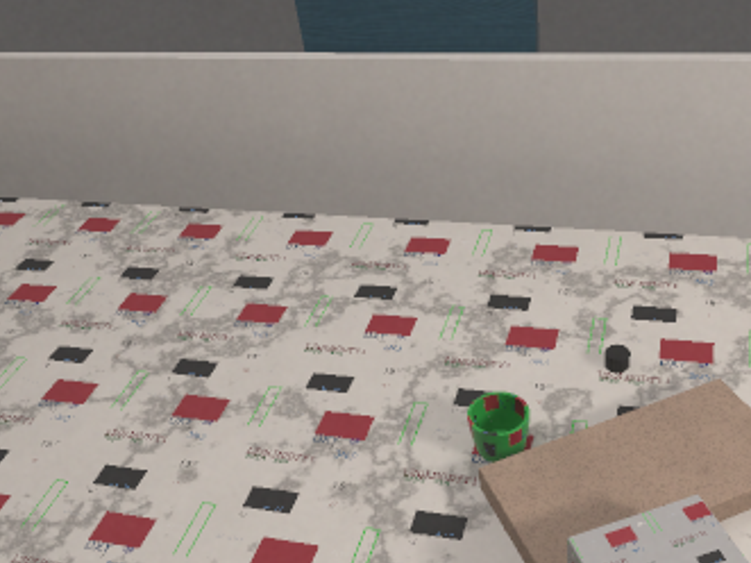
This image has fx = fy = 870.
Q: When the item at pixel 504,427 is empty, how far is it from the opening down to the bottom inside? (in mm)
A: 38
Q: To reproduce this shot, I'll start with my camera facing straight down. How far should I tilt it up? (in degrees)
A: 55
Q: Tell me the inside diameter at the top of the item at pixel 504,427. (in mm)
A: 47
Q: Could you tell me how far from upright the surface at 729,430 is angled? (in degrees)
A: 90
